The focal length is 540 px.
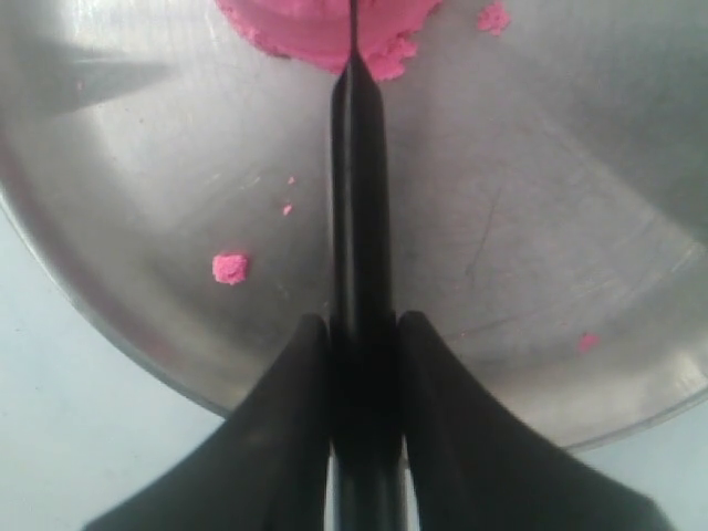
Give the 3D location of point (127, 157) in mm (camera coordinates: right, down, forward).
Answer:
(-61, -23, 150)

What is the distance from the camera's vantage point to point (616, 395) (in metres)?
0.150

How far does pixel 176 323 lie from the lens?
0.153 m

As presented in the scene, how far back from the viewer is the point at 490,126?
147 mm

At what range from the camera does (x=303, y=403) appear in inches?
3.34

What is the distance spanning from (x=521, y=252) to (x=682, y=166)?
4.7cm

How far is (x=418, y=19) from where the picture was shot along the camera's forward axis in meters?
0.139

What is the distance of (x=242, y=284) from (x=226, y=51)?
0.207 ft

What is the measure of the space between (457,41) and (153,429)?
0.470 ft

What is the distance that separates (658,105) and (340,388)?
116mm

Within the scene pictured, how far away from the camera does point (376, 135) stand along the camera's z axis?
123 mm

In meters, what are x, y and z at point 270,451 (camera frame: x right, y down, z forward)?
(-0.011, 0.028, 0.072)

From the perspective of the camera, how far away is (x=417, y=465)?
0.067 meters

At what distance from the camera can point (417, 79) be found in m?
0.146

